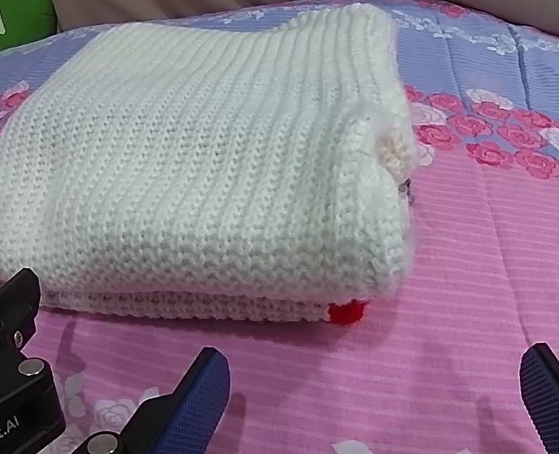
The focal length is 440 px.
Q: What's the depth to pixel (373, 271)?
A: 123 mm
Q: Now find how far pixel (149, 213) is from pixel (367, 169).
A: 77 mm
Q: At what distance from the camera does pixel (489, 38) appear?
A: 420 mm
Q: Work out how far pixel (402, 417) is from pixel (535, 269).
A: 100 mm
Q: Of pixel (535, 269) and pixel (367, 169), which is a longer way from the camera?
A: Pixel (535, 269)
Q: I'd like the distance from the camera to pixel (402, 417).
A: 137 mm
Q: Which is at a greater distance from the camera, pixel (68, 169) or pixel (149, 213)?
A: Pixel (68, 169)
